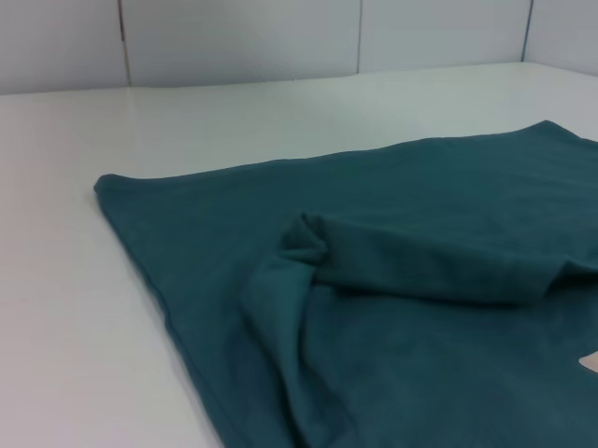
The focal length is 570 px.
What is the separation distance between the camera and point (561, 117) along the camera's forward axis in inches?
30.03

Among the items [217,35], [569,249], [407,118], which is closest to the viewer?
[569,249]

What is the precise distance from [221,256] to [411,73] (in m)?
0.754

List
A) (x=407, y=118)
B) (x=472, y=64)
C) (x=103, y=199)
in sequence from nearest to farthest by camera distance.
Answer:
(x=103, y=199) < (x=407, y=118) < (x=472, y=64)

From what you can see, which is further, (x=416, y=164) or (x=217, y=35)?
(x=217, y=35)

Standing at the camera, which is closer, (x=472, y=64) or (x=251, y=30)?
(x=251, y=30)

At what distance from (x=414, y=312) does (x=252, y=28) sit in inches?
27.70

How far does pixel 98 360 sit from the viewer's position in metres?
0.295

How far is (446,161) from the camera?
0.579 metres

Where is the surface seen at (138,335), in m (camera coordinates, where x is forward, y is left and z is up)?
(0.315, 0.085, -0.059)

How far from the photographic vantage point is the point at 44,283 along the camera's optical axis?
36.4 cm

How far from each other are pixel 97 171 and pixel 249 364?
1.100 ft

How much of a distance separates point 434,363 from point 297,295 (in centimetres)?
8.5

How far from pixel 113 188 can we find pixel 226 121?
0.258 meters

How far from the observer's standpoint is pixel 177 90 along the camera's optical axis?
879 millimetres

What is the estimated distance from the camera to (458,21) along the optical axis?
1.064 meters

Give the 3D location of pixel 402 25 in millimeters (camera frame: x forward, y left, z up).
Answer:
(1020, -194, 361)

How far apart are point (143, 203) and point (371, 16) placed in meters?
0.673

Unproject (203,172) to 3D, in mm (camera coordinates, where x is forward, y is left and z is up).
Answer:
(554, 88, 55)

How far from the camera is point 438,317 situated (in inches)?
12.82

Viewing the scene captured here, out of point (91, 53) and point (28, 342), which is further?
point (91, 53)

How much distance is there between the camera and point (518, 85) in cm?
94.2

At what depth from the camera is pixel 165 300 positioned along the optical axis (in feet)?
1.121
